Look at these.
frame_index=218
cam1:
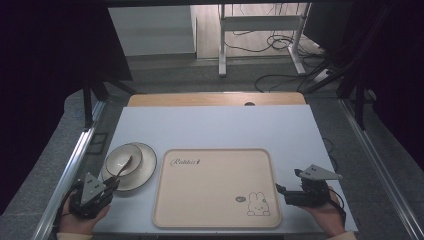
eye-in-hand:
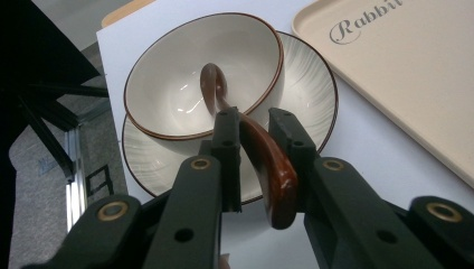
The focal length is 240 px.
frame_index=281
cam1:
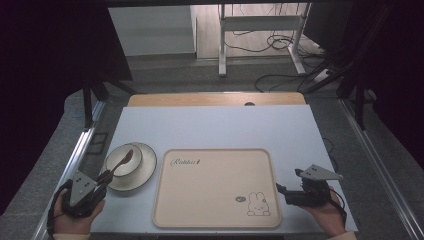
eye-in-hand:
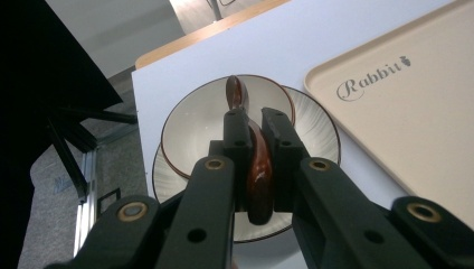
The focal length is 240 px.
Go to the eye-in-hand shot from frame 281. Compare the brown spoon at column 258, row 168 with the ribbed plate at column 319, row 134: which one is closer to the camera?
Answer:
brown spoon
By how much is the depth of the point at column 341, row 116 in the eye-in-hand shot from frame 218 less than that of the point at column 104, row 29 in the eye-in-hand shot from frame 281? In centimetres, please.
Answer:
137.6
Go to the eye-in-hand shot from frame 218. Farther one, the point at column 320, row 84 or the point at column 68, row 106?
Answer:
point at column 68, row 106
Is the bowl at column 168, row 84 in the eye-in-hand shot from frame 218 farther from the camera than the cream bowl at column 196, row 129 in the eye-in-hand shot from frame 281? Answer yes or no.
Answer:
No.
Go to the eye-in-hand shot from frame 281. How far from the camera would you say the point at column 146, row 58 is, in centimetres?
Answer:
52.4
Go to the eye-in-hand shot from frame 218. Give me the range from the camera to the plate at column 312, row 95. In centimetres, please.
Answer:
20.0
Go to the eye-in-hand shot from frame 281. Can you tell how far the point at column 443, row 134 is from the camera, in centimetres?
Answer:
22.2
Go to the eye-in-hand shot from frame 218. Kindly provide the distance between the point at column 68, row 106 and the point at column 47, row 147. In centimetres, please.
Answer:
41.0
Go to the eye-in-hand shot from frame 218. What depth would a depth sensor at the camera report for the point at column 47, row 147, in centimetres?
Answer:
113.2
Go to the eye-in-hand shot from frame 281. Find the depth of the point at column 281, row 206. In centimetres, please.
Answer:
9.0
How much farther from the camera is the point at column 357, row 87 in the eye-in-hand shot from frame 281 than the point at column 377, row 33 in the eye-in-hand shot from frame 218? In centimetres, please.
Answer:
5.0
